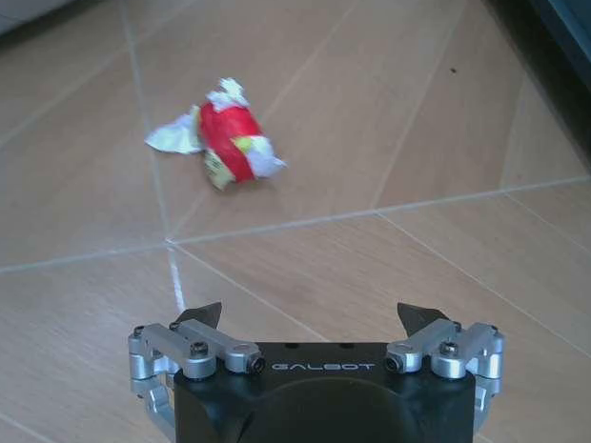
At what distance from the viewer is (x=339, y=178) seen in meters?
0.383

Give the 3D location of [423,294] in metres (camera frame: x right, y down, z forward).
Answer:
(0.126, 0.072, 0.366)

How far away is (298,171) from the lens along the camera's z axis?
0.368 metres

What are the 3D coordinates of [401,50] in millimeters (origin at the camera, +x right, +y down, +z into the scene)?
(143, -230, 501)

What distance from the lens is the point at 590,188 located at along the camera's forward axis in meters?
0.536

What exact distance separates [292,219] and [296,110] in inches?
5.01

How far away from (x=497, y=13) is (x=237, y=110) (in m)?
0.574

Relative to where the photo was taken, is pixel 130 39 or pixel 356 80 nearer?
pixel 130 39

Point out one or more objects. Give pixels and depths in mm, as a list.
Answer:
- red-and-white wrapper [226, 136]: 299 mm
- floor [392, 117]: 445 mm

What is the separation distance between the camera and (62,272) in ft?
0.862

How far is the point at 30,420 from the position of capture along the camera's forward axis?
229 millimetres

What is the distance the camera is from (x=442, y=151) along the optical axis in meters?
0.454

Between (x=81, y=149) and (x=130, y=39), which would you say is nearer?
(x=81, y=149)

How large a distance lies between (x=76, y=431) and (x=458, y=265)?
1.196ft

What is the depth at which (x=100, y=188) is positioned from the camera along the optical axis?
0.965 feet

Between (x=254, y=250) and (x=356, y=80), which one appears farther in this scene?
(x=356, y=80)

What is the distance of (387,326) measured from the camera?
340 millimetres

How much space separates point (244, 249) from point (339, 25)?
1.093 ft
